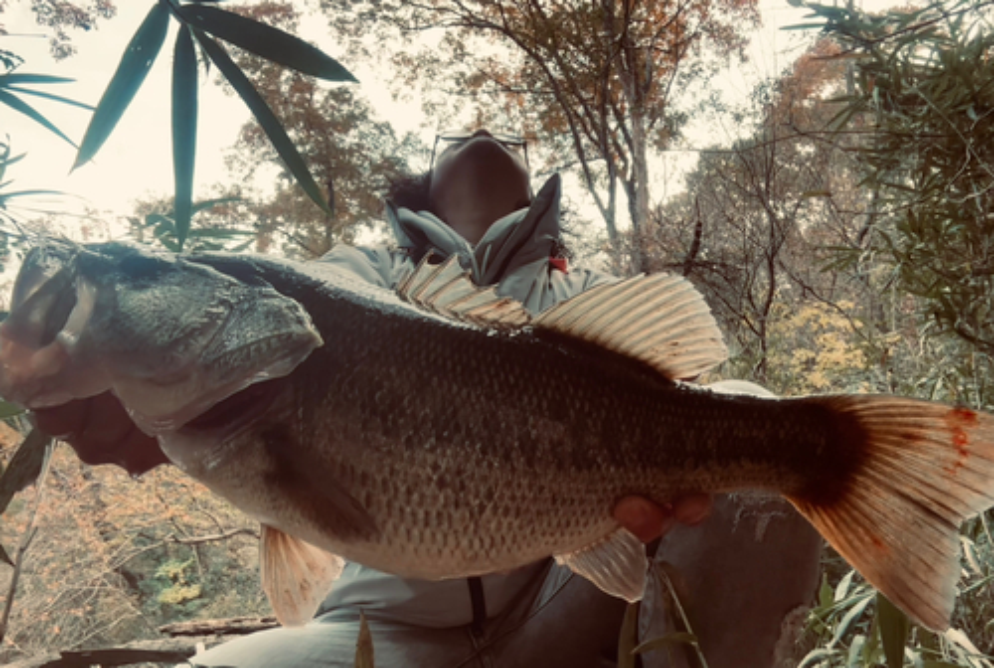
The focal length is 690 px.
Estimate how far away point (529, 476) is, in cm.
43.2
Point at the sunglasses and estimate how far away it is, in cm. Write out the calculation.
Pixel: (470, 136)
Endpoints: (436, 142), (527, 144)
Apparent size = sqrt((527 - 436)^2 + (144 - 142)^2) = 91 px
Physical size ≈ 14.3 cm
Distance from the camera = focal length * physical size / apparent size = 690 * 14.3 / 91 = 108.4 cm
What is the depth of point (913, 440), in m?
0.41
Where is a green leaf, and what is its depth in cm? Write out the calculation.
Pixel: (183, 130)
Endpoints: (181, 247), (185, 26)
Apparent size = sqrt((185 - 181)^2 + (247 - 26)^2) = 221 px
Physical size ≈ 14.2 cm
Distance from the camera = focal length * physical size / apparent size = 690 * 14.2 / 221 = 44.3 cm
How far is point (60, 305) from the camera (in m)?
0.42
